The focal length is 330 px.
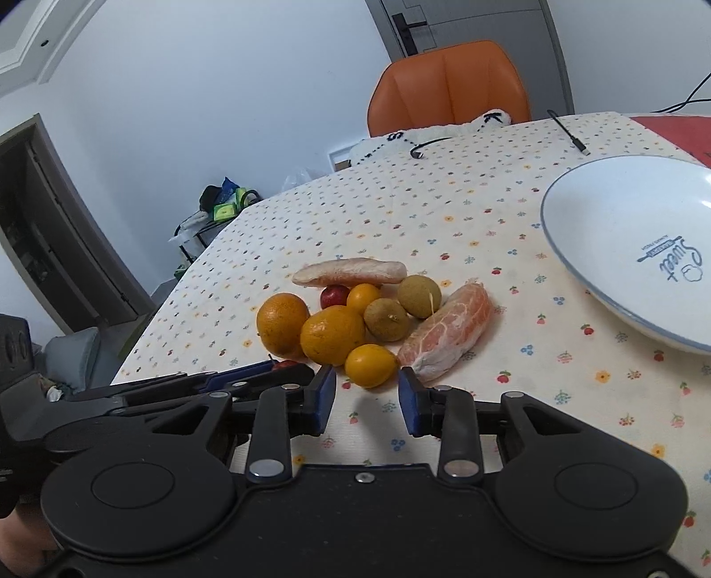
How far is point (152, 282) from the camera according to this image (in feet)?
8.128

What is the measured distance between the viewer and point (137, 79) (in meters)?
1.398

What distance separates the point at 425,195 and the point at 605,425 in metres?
0.292

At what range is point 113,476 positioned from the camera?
4.2 centimetres

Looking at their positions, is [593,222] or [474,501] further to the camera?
[593,222]

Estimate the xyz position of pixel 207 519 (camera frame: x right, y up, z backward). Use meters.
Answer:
(-0.025, -0.036, -0.039)

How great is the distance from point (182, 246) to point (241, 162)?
710 millimetres

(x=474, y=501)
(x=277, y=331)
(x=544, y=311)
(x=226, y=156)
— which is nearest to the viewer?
(x=474, y=501)

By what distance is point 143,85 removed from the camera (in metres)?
1.431

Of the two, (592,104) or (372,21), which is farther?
(372,21)

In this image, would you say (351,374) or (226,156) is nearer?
(351,374)

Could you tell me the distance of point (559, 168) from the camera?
295 mm

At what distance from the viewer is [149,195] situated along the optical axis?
76.98 inches

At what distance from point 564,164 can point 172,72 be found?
2.113 m

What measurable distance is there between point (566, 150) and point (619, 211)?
17.8 centimetres

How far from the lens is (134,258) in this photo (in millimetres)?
2327

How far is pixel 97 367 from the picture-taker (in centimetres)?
110.7

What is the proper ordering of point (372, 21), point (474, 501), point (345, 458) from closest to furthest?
point (474, 501) → point (345, 458) → point (372, 21)

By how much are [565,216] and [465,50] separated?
0.826 metres

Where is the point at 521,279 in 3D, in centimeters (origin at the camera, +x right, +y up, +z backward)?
(10.3, 0.9, -20.2)

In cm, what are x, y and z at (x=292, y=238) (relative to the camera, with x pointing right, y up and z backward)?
(-8.9, 6.7, -39.4)

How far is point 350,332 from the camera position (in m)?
0.190

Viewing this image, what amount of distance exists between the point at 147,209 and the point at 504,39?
2.540 m
